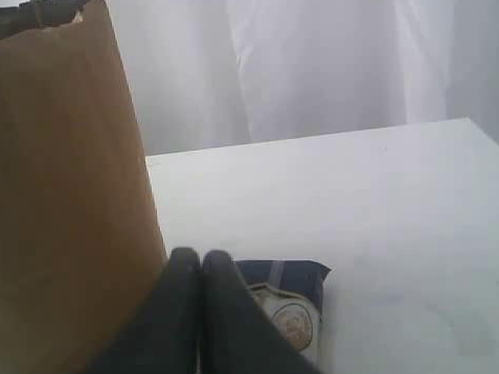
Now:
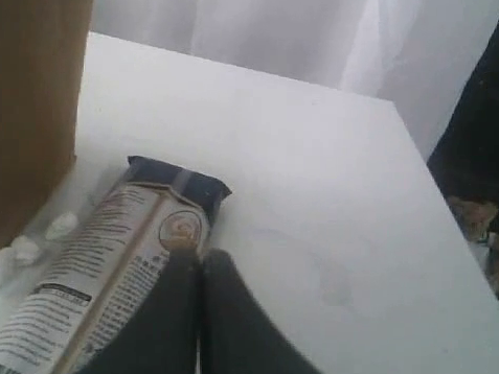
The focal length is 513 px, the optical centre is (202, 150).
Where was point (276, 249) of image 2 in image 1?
[395, 313]
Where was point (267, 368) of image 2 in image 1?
on the gripper
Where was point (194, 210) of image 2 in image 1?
[296, 301]
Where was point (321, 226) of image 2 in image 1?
[435, 273]
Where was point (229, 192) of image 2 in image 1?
[328, 270]
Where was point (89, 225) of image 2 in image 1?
hidden
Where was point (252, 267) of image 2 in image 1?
[376, 341]
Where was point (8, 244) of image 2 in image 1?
out of view
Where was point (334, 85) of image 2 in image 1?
[401, 120]
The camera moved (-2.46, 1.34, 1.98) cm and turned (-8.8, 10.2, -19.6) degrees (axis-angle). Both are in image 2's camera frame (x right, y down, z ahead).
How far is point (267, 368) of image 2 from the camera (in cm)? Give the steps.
Same point in image 1: it moves with the camera, so can't triangulate
Depth by eye ≈ 7.2 cm
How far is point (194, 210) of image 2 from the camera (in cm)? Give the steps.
Same point in image 1: (296, 301)
Lens distortion: small
With the camera's turn undone = (296, 301) rotated by (8.8, -10.2, 19.6) degrees = (163, 225)
Shift in x = 163 - 194 = -31 px
Pixels from centre = 163 - 202 = -39 px
Depth = (focal length × move right - pixels from centre × move ahead) / shift = (513 × (-2.46) - (-39) × 1.98) / (-31) = (-1261.98 - (-77.22)) / (-31) = -1184.76 / (-31) = 38.2 cm
